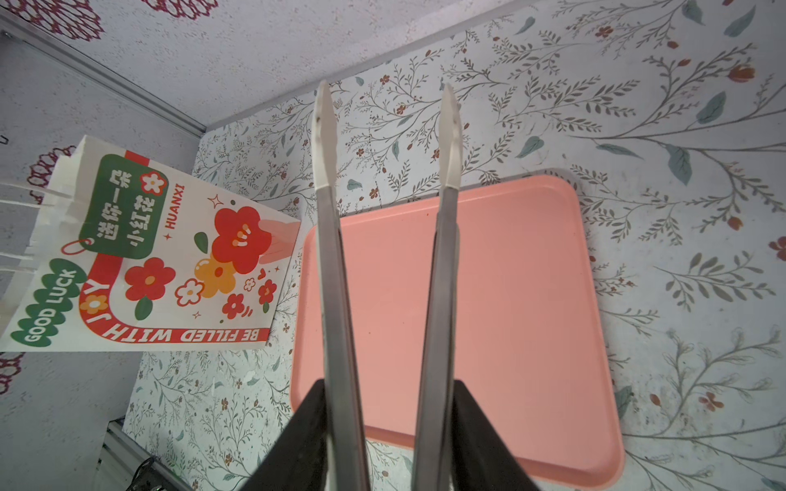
Advance the TCP 6cm along its approach direction: would it remain short of the pink tray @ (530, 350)? Yes or no? Answer: Yes
In the left-right direction, how far is the pink tray from the fingers? Roughly is fine. Reply in plain English. Answer: Centering the tool tip on the pink tray calls for a sideways translation of 14cm right.
